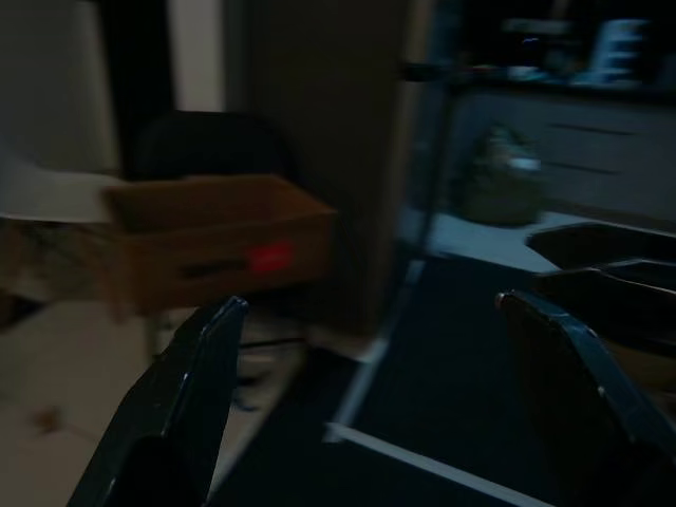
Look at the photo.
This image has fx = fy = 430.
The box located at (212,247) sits 85.2 cm from the camera.
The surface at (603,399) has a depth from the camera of 7.1 cm.
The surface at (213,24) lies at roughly 106.0 cm from the camera.
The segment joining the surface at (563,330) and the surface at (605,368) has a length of 1.0 cm.
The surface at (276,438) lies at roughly 101.4 cm from the camera.
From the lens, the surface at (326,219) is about 93.6 cm away.
